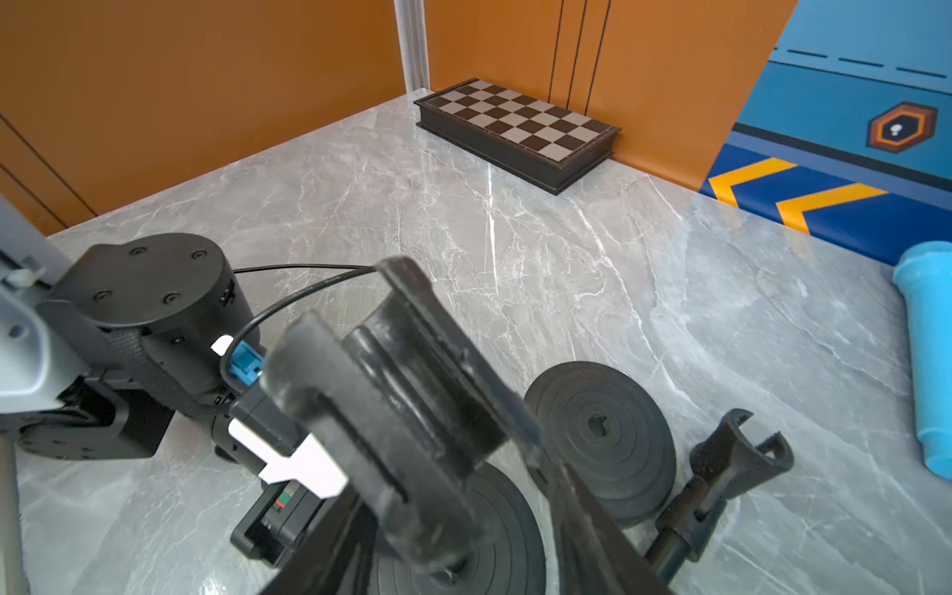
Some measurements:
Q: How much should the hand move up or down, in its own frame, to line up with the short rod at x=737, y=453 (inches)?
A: down 3.5 in
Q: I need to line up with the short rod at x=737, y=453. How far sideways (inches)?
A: right 6.6 in
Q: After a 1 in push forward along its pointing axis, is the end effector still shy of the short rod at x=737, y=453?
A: yes
